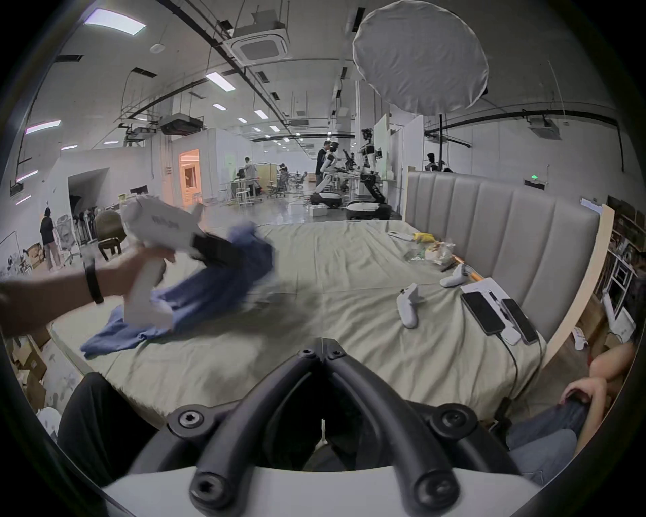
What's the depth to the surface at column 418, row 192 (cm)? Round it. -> 99
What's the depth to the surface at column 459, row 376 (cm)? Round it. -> 25
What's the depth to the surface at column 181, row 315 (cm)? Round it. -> 35
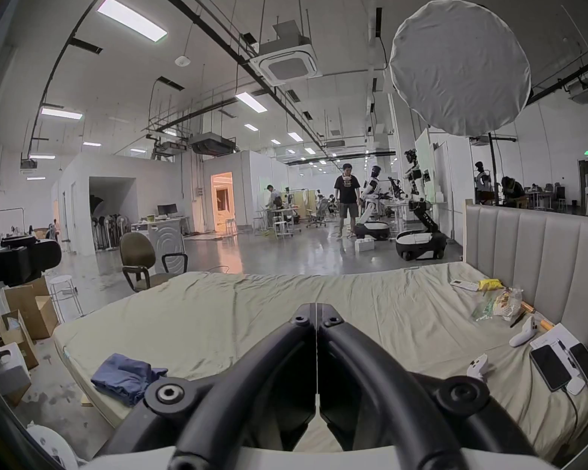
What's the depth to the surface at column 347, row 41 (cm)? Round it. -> 395
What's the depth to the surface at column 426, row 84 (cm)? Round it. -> 85
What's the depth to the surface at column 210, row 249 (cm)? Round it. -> 525
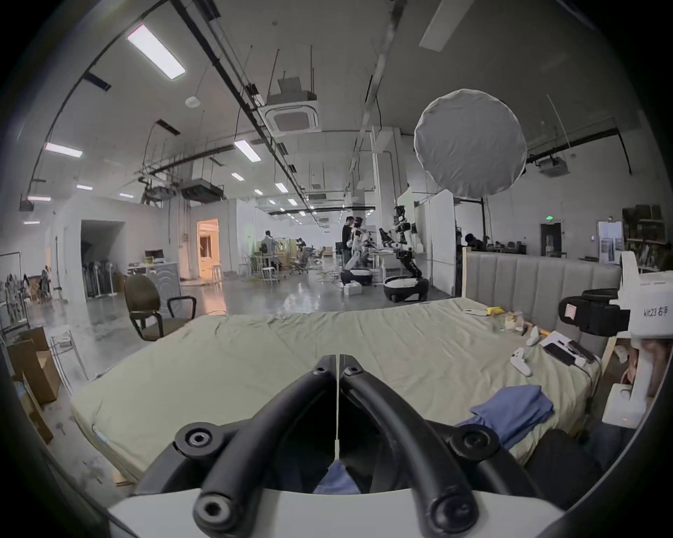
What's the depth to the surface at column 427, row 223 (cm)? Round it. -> 376
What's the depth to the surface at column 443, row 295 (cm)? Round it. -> 303
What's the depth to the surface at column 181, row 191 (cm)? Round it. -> 531
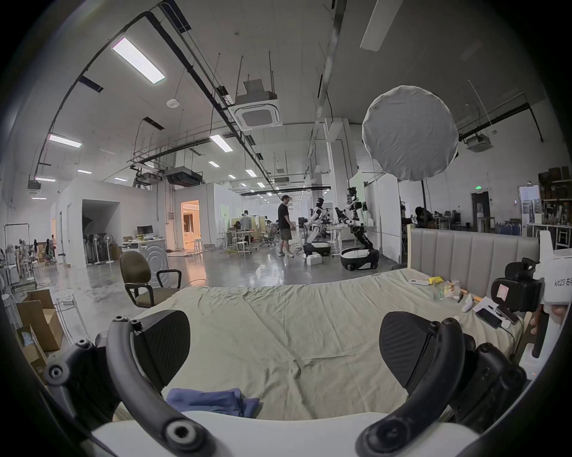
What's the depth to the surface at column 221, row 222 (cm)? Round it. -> 749
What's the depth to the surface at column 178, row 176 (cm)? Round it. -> 601
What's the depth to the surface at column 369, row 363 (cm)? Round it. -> 41
